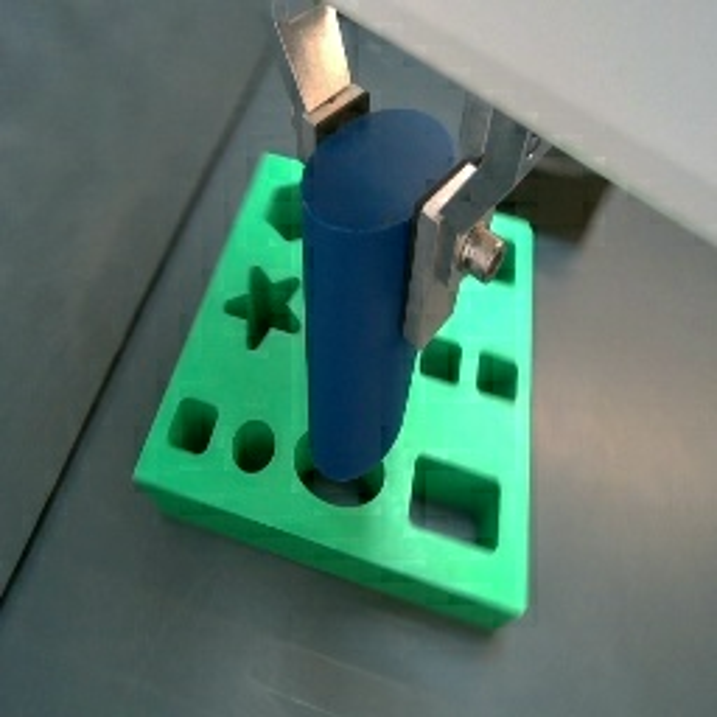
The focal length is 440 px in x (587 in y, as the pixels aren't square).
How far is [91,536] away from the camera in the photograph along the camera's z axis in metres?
0.286

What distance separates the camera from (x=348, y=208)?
0.117 meters

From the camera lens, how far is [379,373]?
0.147m

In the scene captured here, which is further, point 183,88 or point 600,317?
point 183,88

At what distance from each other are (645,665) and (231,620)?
0.846 feet

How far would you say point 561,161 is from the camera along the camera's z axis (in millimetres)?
448

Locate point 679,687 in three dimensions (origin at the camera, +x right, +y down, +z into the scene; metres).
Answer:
(0.201, 0.149, 0.266)

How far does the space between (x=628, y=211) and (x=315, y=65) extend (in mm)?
427

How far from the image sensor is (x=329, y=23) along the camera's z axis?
0.128m

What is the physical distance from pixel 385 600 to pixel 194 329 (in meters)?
0.184

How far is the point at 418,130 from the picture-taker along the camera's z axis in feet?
0.445

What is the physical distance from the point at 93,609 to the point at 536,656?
10.81 inches

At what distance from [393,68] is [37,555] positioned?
50.0 cm

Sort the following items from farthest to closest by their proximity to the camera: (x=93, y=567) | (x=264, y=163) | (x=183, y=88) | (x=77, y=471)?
(x=183, y=88), (x=264, y=163), (x=77, y=471), (x=93, y=567)

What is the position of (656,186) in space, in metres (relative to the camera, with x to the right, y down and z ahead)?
(0.043, -0.018, 0.061)

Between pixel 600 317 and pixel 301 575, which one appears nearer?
pixel 301 575

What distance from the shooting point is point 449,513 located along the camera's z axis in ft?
0.985

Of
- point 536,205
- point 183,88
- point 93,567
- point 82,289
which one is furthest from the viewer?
point 183,88

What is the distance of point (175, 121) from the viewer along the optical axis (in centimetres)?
41.3

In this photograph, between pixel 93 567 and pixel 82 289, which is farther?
pixel 82 289

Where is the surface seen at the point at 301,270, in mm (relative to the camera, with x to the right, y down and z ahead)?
(-36, -50, 322)

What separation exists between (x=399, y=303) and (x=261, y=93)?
0.431 m

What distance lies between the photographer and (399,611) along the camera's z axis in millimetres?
276
